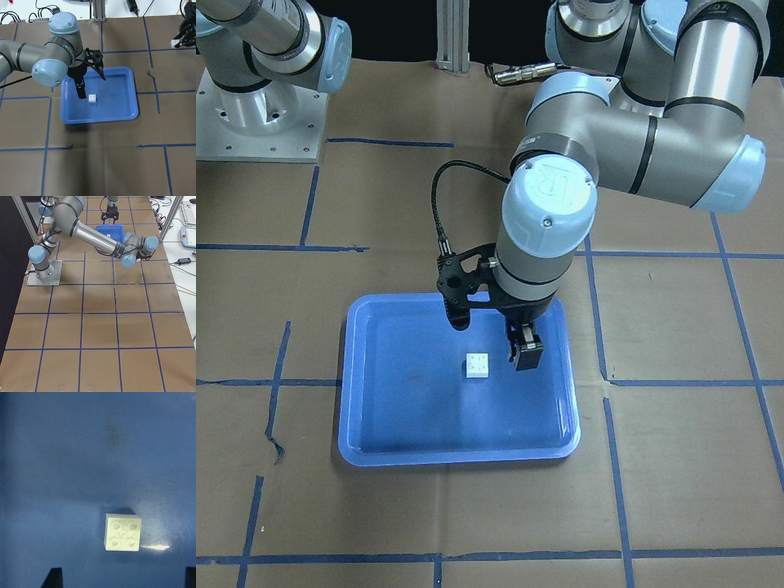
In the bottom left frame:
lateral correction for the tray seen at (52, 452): Left
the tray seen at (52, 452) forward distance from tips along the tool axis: 3 inches
